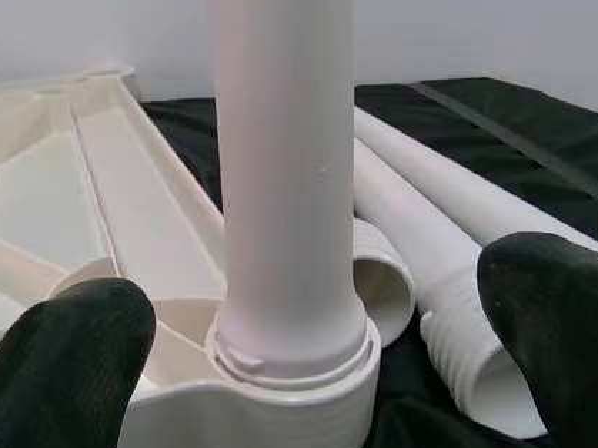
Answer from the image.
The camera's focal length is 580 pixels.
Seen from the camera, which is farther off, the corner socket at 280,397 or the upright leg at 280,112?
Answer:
corner socket
